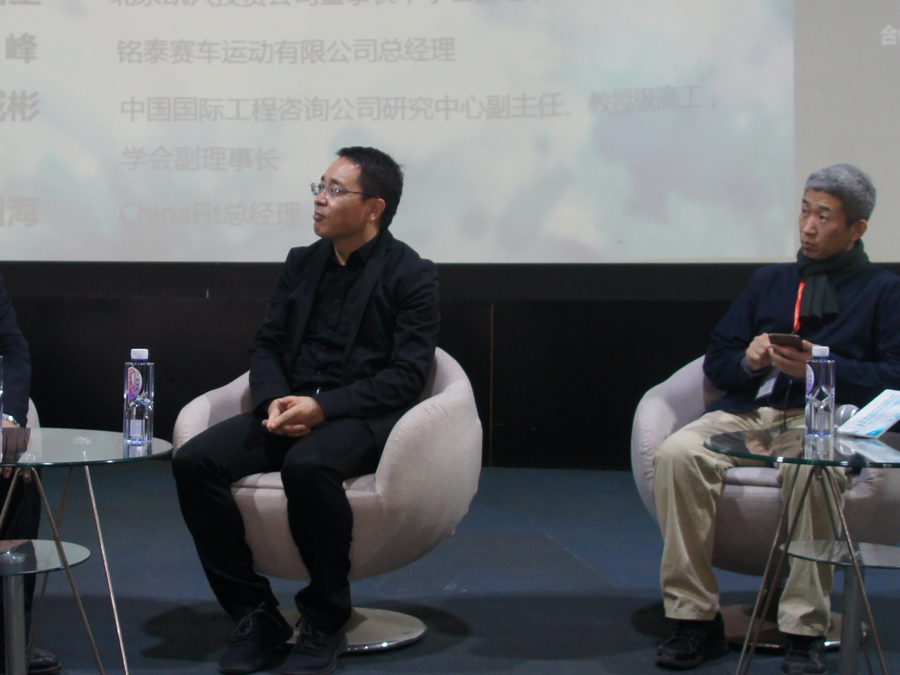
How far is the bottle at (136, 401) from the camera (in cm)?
296.9
